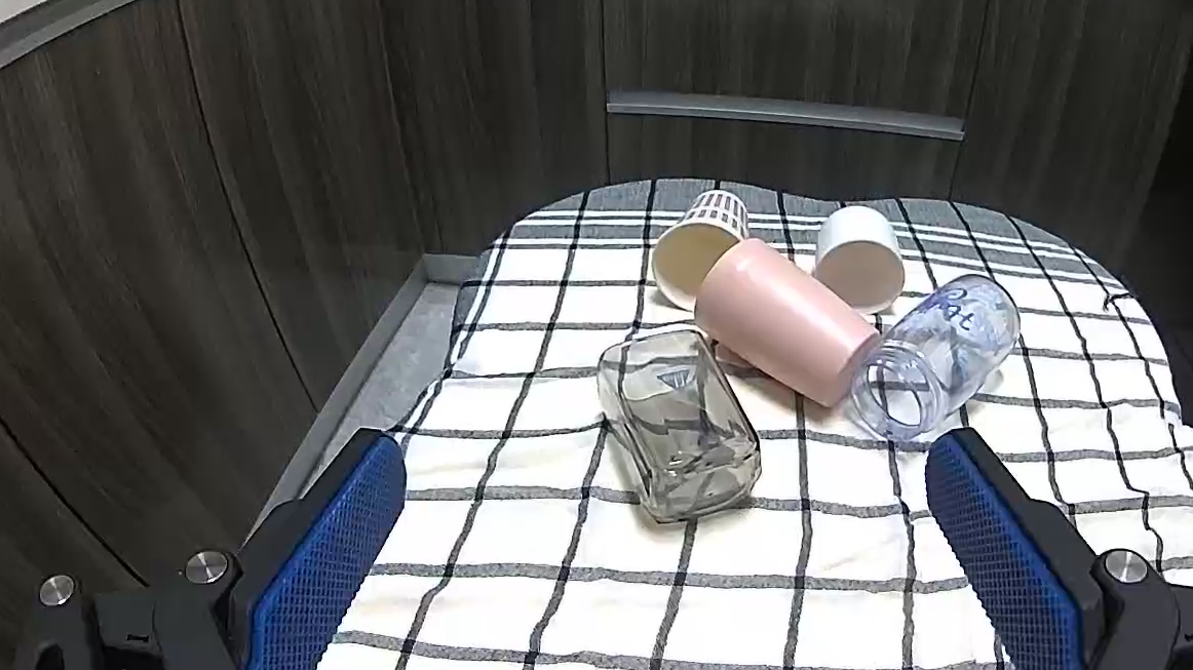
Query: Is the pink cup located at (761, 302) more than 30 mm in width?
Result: yes
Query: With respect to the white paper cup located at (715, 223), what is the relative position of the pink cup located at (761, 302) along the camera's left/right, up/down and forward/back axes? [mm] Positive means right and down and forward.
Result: (+25, +52, -55)
